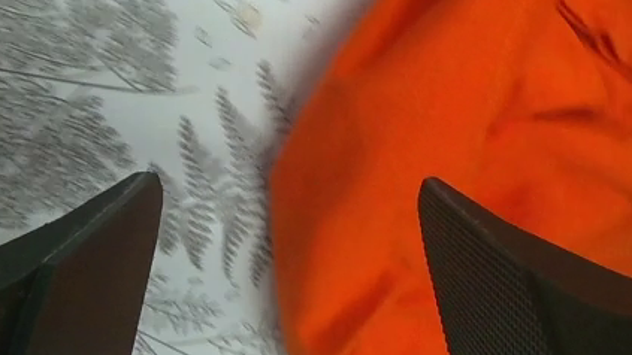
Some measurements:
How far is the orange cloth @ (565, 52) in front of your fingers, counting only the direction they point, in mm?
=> 90 millimetres or so.
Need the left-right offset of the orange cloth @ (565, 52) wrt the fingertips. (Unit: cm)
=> Approximately 11.2 centimetres right.
